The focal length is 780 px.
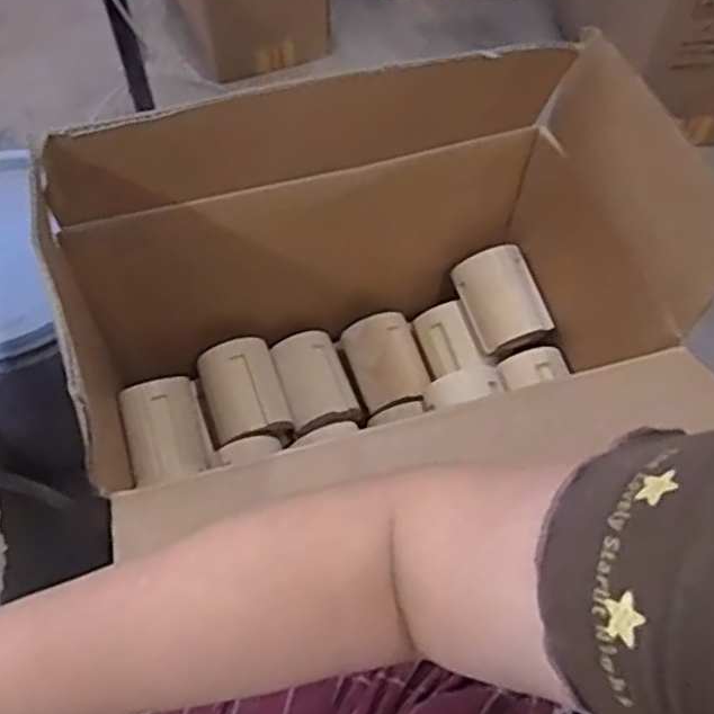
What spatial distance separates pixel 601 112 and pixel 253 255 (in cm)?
34.3

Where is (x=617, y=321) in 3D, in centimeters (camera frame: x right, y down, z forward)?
(23.7, -3.5, 72.6)

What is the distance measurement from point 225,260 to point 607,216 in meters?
0.359

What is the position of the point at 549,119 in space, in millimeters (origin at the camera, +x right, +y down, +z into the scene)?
(178, -223, 721)

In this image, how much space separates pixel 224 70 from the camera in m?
1.537

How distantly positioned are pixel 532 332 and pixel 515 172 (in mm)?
169

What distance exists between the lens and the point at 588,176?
70.2 cm

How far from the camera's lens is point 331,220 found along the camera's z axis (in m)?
0.760

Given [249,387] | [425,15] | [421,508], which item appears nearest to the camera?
[421,508]

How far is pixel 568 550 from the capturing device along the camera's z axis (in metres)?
0.238

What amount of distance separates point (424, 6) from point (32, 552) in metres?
1.383

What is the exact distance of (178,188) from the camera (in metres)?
0.667

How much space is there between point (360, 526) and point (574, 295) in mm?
539

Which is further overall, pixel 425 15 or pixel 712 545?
pixel 425 15

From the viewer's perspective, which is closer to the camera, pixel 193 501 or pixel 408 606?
pixel 408 606

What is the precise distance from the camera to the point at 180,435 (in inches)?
32.32

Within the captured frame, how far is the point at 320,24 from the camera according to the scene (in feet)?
5.091

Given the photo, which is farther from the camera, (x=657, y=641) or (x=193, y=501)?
(x=193, y=501)

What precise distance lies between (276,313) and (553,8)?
120.8cm

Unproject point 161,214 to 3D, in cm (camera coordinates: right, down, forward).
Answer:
(-17.5, -12.8, 68.1)

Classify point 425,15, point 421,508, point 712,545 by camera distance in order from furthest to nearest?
point 425,15 → point 421,508 → point 712,545

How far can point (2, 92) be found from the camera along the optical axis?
149.0 centimetres

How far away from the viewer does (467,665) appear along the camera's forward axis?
30.2cm
